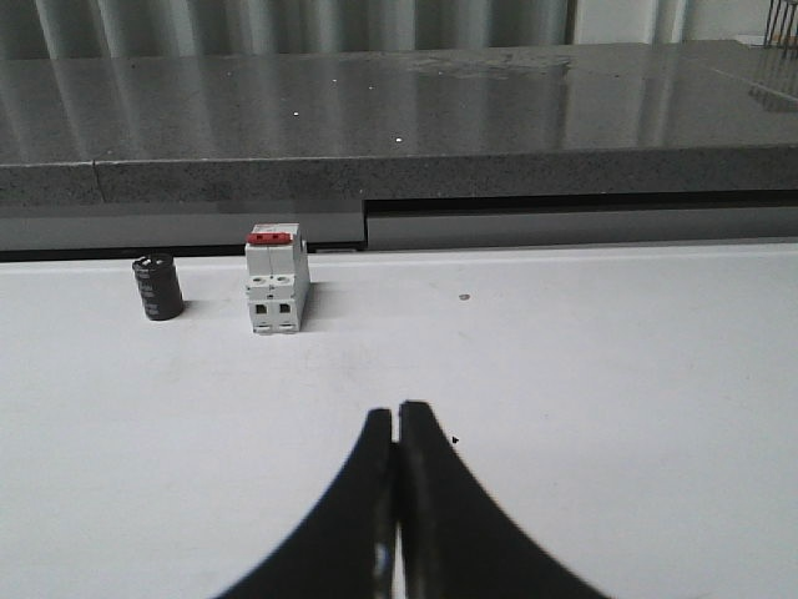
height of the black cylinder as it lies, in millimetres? 48 mm
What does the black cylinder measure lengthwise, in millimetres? 51 mm
